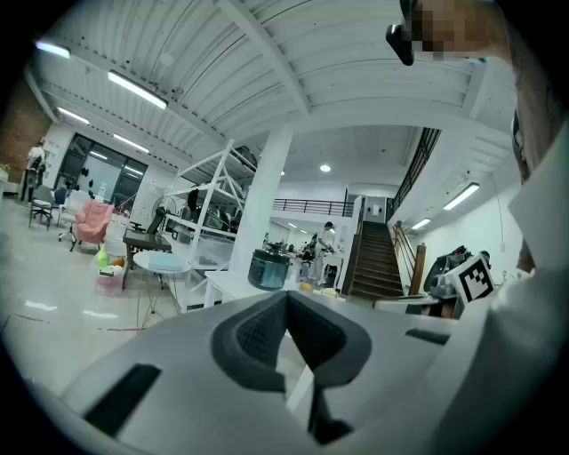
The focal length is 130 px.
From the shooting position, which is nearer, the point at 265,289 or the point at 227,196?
the point at 265,289

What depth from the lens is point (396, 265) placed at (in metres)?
2.994

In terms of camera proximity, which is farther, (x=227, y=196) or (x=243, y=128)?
(x=243, y=128)

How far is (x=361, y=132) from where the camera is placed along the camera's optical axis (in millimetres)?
4010

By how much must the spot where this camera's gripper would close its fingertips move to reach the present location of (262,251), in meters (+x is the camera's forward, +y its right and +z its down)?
(0.703, -0.146, 0.106)

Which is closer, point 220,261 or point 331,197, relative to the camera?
point 220,261

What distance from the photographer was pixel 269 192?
62.53 inches

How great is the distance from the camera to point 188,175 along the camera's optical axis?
7.139ft

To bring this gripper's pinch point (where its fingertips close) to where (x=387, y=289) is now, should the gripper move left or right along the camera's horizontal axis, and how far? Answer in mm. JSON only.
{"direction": "right", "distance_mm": 2267}

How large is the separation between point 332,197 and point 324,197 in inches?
18.01

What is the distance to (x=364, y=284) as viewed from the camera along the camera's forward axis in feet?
8.760

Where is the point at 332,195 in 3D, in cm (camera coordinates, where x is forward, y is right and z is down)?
(732.4, 274.5, -169.5)

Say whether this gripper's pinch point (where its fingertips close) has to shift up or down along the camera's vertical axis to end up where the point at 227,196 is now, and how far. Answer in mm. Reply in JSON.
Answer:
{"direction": "up", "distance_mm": 393}

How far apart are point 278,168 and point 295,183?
6.945 m

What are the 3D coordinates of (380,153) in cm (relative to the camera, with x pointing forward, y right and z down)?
(462.4, 408.6, -311.2)

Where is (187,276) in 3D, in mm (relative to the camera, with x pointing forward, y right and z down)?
(1083, -952, 502)

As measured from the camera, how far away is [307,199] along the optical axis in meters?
7.812

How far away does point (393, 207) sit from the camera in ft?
16.783

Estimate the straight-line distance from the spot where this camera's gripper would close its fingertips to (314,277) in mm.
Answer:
3626

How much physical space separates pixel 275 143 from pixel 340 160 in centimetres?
562.0

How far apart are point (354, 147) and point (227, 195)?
5831 mm

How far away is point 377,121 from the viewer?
3.705 ft

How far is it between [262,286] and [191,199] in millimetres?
1221

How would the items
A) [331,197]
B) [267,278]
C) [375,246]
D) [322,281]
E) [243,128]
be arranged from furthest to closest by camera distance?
[331,197] > [375,246] > [322,281] > [243,128] > [267,278]

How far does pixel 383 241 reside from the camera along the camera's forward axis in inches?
167.52

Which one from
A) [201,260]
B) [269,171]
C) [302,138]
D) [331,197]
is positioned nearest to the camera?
[201,260]

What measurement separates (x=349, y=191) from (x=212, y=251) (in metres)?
7.737
